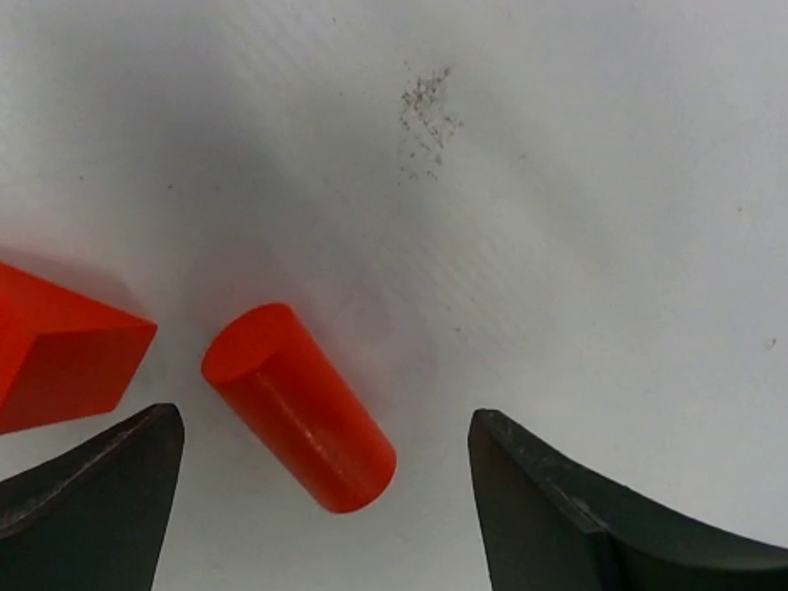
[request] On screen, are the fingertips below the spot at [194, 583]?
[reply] No.
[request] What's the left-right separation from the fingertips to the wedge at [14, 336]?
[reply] Just about 0.056 m left.
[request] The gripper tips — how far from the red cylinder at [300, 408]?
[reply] Estimated at 0.009 m.
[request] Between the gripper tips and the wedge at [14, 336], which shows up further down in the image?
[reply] The gripper tips are further down in the image.
